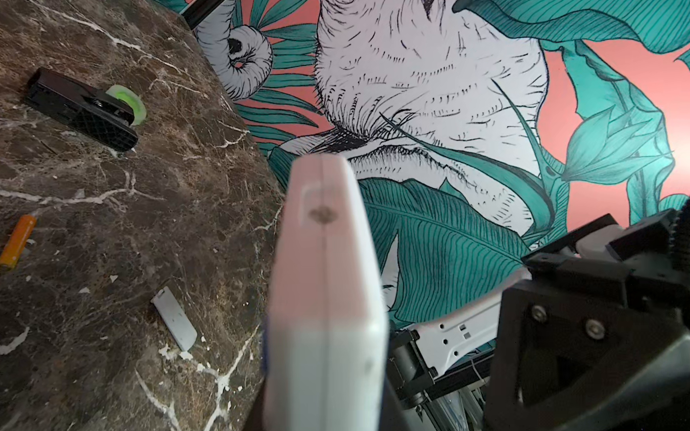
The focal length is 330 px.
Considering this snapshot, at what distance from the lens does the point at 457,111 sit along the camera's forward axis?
72.2 cm

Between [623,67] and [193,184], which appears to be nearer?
[193,184]

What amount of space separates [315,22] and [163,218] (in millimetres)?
569

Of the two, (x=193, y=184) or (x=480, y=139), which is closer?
(x=193, y=184)

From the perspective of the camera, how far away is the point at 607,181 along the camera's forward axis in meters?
0.708

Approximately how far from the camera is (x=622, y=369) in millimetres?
131

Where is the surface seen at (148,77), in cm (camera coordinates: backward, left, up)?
(-48.2, 30.8, 20.1)

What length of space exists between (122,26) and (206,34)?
0.335 meters

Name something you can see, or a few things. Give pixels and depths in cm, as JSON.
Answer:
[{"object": "loose orange cylindrical battery", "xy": [17, 243], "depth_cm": 23.5}, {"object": "small white plastic cover", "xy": [175, 318], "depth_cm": 33.9}]

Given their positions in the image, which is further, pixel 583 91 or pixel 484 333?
pixel 583 91

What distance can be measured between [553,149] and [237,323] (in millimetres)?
680

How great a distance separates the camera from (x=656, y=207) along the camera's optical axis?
27.79 inches

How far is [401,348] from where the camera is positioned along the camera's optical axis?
48.7cm

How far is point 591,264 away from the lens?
0.567ft

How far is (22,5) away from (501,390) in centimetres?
54.7

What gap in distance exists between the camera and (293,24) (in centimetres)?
74.3

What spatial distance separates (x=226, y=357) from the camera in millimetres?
385

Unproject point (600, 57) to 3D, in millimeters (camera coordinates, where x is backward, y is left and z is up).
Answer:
(-655, -494, 290)
